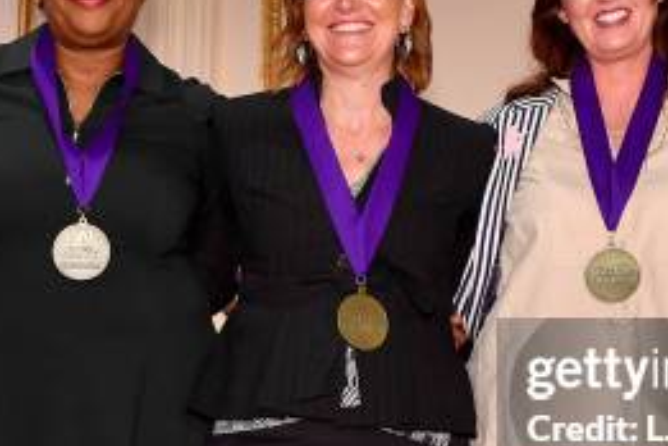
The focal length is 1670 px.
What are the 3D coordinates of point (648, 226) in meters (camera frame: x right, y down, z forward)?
(0.51, 0.01, 2.67)

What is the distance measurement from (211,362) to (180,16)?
3333 millimetres

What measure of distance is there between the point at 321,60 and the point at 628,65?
53 centimetres

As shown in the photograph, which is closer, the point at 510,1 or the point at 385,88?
the point at 385,88

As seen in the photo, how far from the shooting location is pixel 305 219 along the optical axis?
2661 millimetres

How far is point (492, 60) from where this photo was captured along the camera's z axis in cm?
567

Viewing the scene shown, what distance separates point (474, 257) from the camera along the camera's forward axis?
2784 mm

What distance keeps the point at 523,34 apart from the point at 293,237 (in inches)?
122

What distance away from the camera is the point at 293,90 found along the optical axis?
2.84 m

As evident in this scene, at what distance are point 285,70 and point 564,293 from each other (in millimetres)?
666

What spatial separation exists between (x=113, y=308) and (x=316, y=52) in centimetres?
56

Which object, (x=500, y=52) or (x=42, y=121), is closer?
(x=42, y=121)

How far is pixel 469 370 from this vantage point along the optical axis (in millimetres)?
2806

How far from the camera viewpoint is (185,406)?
2787 mm

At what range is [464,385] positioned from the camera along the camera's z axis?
8.73 ft

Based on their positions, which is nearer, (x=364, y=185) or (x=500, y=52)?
(x=364, y=185)

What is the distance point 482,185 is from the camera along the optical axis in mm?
2798

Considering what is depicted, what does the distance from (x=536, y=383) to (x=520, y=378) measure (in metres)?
0.04

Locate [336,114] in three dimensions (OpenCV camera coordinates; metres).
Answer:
(0.00, -0.18, 2.82)

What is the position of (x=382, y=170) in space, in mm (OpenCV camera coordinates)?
(79, -85, 2708)

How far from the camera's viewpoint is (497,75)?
5.66 meters
